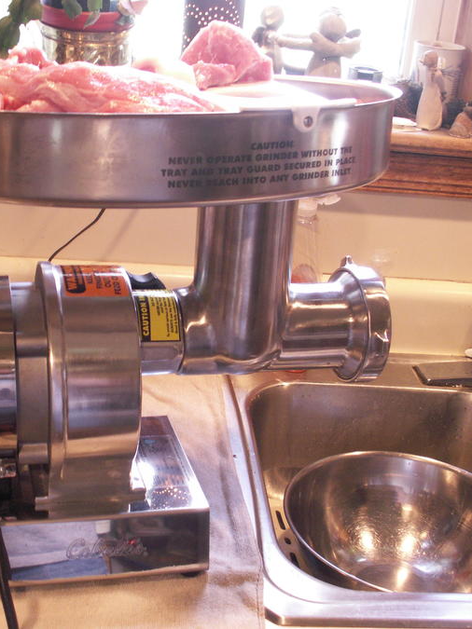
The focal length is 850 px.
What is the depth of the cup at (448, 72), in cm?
118.4
